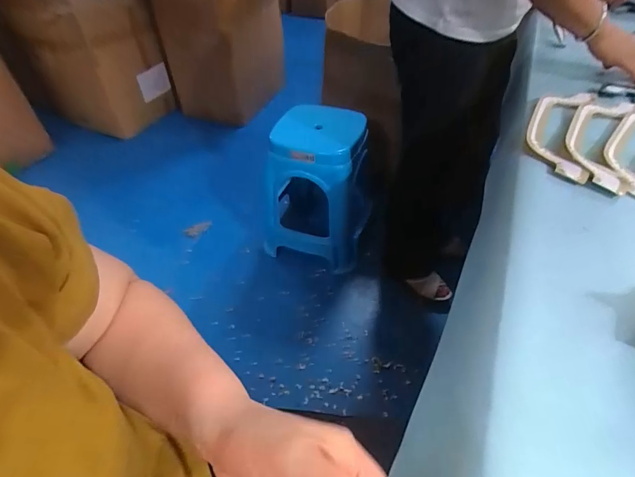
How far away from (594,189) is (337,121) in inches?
29.50

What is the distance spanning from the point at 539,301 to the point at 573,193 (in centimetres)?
20.1

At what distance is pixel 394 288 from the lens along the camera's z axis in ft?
4.043

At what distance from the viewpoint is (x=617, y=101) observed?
2.035 feet

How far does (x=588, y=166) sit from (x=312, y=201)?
1.053 meters

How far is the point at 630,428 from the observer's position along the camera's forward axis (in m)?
0.281

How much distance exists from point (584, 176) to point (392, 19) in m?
0.492

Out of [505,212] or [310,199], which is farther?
[310,199]

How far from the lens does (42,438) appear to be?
19.3 cm

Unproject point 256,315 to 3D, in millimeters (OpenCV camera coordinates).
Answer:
(-200, 252, 1218)

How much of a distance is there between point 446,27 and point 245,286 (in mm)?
965

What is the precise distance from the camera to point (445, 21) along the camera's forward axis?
0.683 meters

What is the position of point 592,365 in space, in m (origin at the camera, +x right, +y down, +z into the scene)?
(0.235, 0.108, 0.316)

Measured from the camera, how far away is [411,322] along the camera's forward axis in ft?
3.702

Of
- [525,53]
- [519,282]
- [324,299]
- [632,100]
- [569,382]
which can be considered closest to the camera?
[569,382]

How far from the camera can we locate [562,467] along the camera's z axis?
26.3 centimetres

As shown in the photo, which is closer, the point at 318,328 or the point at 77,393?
the point at 77,393

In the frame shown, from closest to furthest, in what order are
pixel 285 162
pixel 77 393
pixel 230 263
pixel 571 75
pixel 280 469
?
pixel 280 469
pixel 77 393
pixel 571 75
pixel 285 162
pixel 230 263

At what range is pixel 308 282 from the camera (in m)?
1.287

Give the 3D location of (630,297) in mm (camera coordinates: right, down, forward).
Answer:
(307, 58, 363)

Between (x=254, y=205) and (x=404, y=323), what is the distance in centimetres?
85.3

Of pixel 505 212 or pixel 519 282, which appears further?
pixel 505 212

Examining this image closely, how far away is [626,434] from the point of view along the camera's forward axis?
0.914 ft
